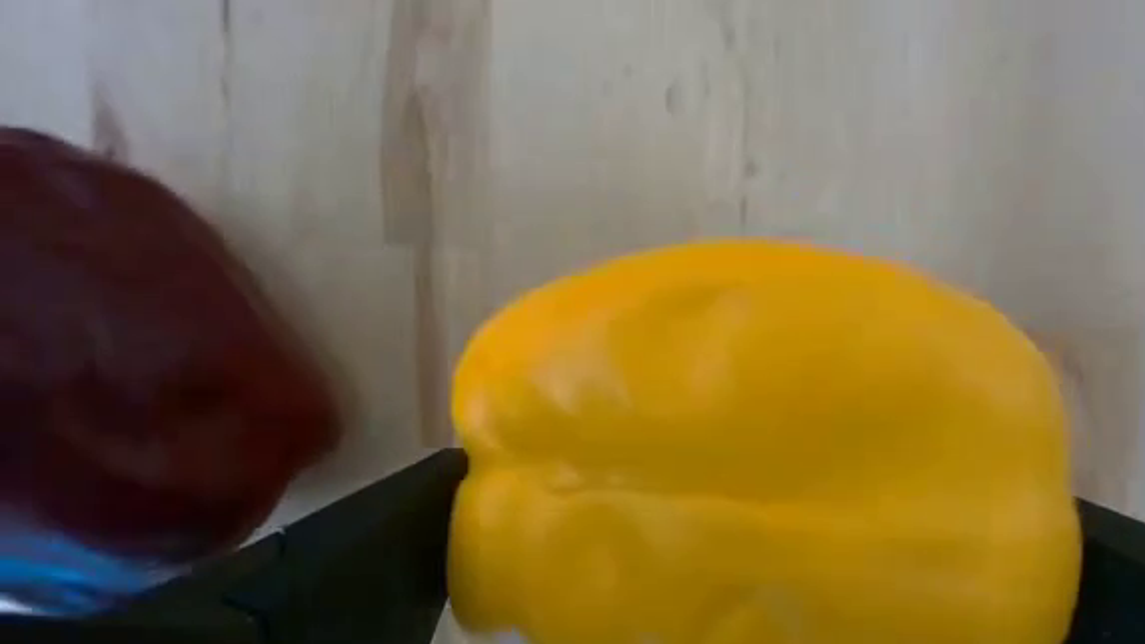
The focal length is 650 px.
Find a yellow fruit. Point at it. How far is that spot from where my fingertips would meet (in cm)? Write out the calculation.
Where the fingertips would meet: pixel (705, 479), depth ≈ 11.0 cm
Yellow fruit: pixel (760, 481), depth ≈ 6.8 cm
Ahead = object depth − fingertip depth = 6.8 − 11.0 = -4.2 cm
Right of the fingertips ≈ 0.2 cm
Down from the fingertips ≈ -0.7 cm
Distance = √(ahead² + right² + down²) = √((-4.2)² + 0.2² + (-0.7)²) = 4.3 cm
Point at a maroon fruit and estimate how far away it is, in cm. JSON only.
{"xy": [140, 361], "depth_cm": 9.7}
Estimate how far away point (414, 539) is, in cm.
8.5
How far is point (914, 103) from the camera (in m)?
0.127
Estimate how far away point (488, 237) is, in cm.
13.4
